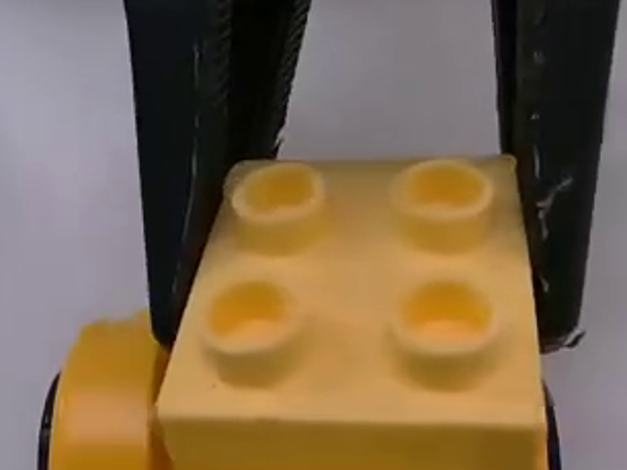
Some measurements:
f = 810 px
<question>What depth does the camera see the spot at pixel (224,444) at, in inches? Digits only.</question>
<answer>2.8</answer>
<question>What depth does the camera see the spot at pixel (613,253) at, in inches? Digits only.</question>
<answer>6.0</answer>
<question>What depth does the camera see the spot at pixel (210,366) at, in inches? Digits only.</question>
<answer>2.9</answer>
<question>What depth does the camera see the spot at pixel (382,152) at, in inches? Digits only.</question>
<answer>7.3</answer>
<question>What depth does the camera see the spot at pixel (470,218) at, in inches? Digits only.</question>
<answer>3.2</answer>
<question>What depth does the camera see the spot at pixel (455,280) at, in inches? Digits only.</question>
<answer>3.1</answer>
